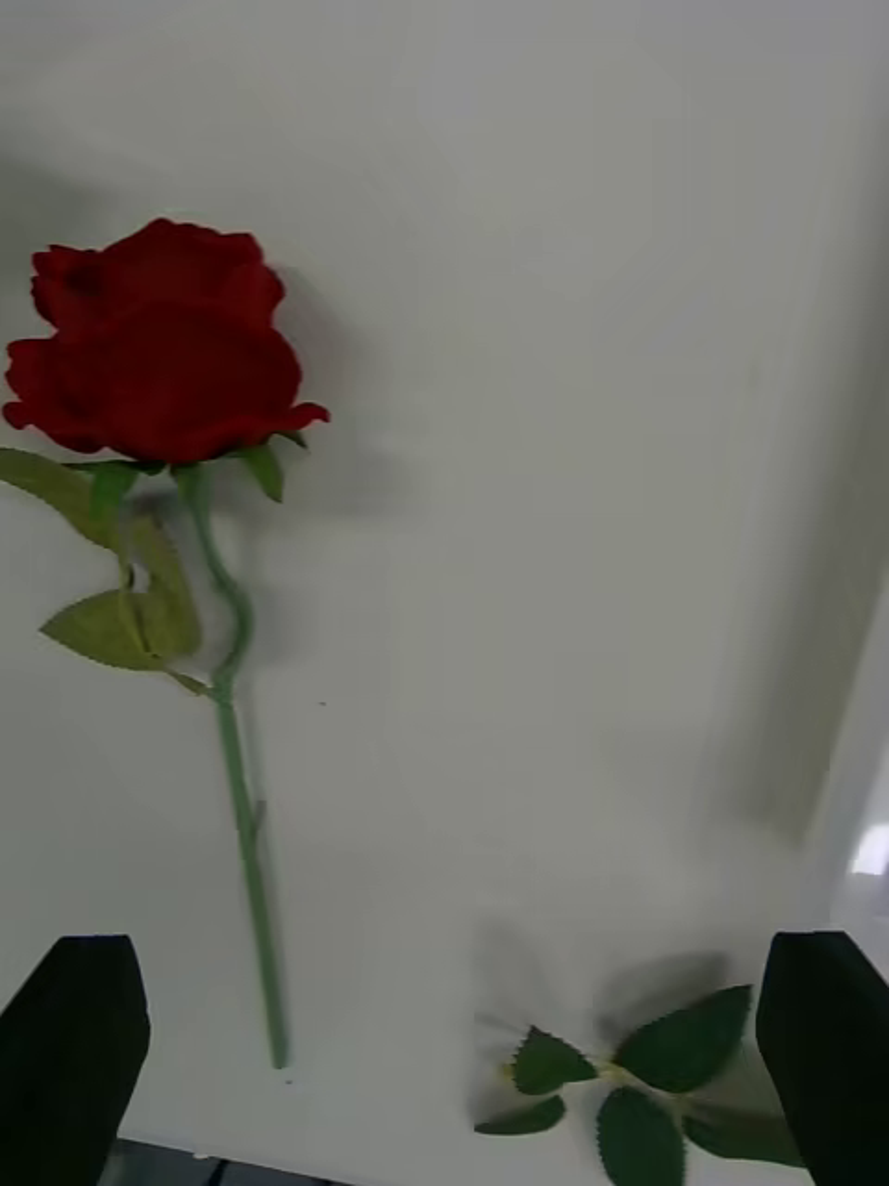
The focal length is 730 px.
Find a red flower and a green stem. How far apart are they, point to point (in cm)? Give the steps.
Red flower: at (176, 343), depth ≈ 19.1 cm
Green stem: at (193, 484), depth ≈ 24.5 cm
Difference in the image plane ≈ 3.2 cm
Depth difference = 24.5 - 19.1 = 5.4 cm
Distance = √(difference in the image plane² + depth difference²) = √(3.2² + 5.4²) = 6.3 cm
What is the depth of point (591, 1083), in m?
0.278
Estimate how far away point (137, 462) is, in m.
0.219
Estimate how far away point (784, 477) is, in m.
0.222
